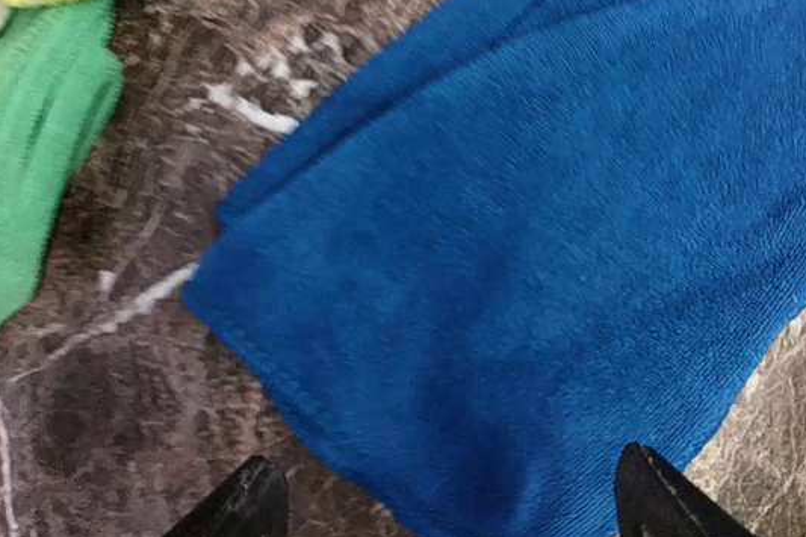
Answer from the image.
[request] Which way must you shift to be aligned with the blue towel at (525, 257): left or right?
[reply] The answer is right.
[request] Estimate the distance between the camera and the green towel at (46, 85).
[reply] That's 5.4 in.
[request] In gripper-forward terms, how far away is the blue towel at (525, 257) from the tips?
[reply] Roughly 2.3 in ahead of the tips.
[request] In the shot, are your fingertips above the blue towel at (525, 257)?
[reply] No.
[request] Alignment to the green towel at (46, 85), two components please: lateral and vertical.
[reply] Jog 5.4 in to the left and 2.7 in up.
